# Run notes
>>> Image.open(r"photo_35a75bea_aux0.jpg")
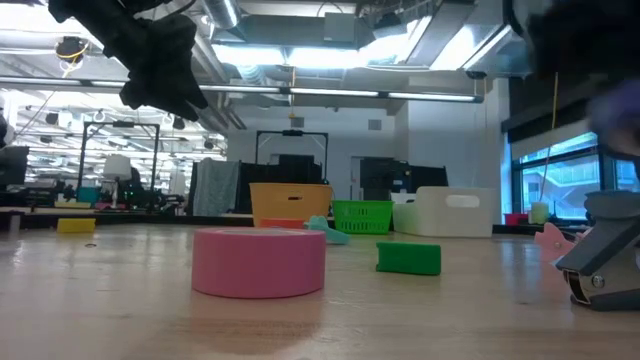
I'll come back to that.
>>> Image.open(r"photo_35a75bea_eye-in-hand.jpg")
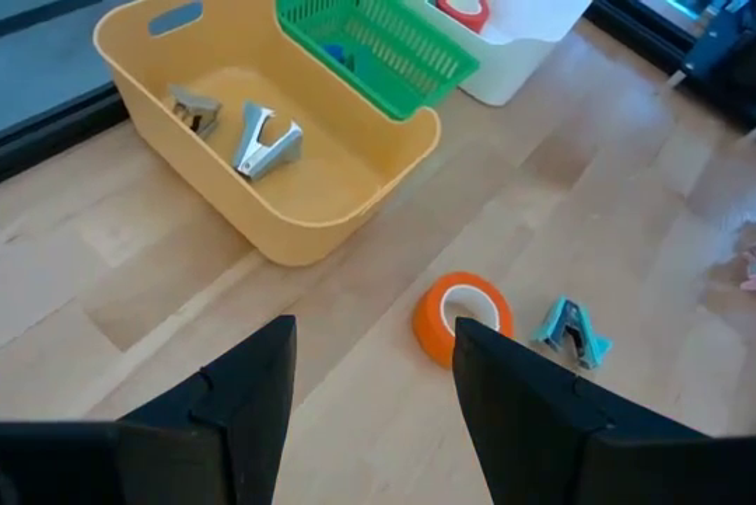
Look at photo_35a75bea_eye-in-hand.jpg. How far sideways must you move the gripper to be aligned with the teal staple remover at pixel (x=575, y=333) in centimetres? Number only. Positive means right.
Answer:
16.5
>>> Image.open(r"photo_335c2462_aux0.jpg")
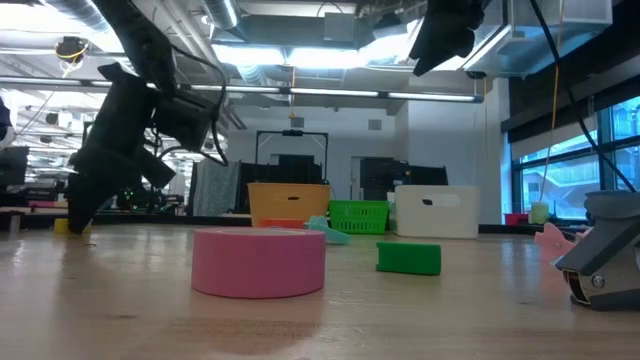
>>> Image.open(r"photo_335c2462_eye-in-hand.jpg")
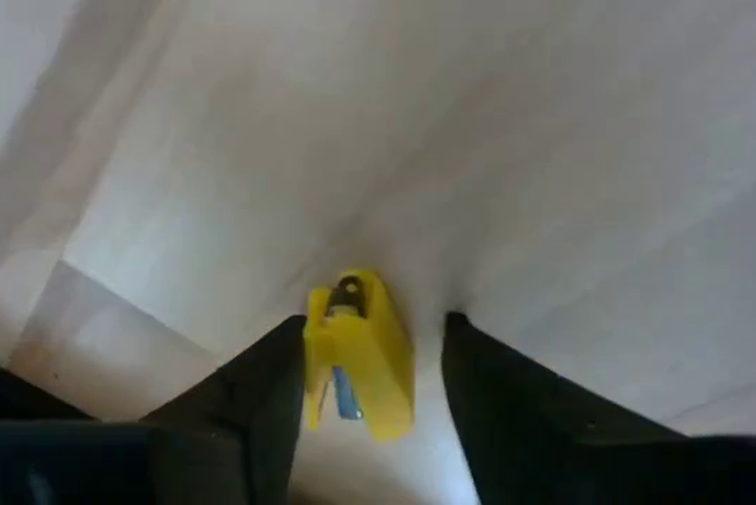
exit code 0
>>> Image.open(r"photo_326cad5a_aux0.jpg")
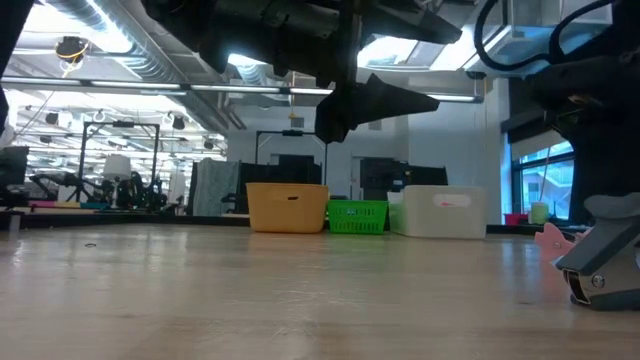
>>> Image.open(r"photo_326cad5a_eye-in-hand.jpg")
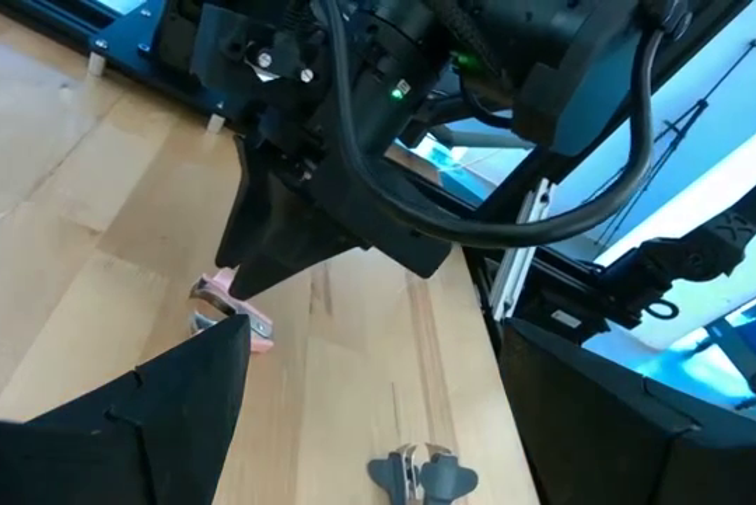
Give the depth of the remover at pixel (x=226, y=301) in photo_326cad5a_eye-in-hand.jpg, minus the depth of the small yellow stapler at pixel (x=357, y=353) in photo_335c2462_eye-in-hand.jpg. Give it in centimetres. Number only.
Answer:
17.2
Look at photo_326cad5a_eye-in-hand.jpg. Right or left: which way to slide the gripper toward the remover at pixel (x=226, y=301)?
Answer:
left
